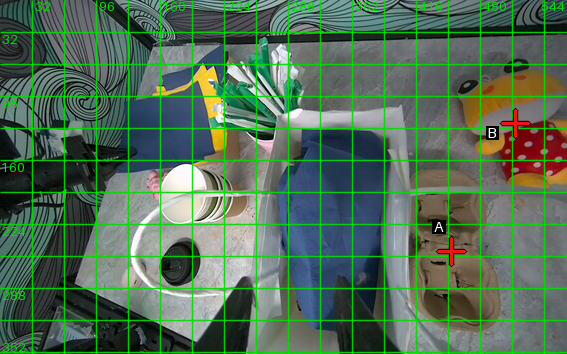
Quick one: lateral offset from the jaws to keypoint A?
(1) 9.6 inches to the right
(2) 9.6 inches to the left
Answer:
(1) 9.6 inches to the right
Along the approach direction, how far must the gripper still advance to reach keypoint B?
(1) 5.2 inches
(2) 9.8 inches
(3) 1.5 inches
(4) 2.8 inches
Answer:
(2) 9.8 inches
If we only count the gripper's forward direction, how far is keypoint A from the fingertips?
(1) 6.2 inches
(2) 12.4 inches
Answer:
(1) 6.2 inches
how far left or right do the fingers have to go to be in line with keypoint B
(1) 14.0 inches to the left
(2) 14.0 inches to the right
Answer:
(2) 14.0 inches to the right
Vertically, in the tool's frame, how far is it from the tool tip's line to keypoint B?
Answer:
0.6 inches up
